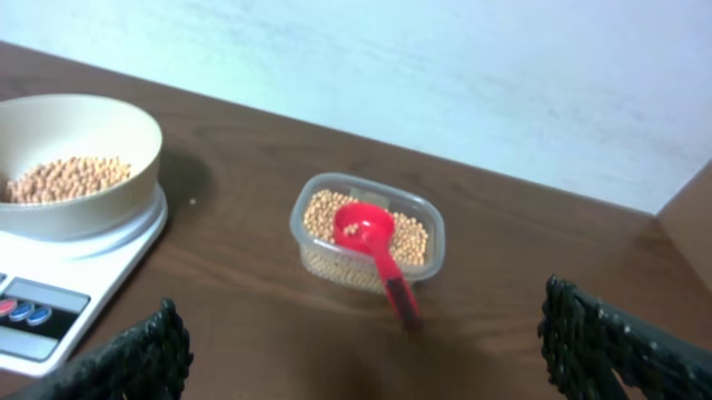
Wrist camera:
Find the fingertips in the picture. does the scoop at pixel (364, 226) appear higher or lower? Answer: higher
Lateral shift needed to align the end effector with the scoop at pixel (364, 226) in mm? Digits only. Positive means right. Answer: 11
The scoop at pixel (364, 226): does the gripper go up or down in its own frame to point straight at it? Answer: down
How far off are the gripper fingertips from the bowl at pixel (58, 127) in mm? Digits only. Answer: 430
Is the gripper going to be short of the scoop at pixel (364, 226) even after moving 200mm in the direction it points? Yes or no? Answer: yes
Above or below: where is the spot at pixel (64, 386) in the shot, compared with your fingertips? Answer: below
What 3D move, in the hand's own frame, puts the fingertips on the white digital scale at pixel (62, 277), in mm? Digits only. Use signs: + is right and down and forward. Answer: (-254, 121, 181)
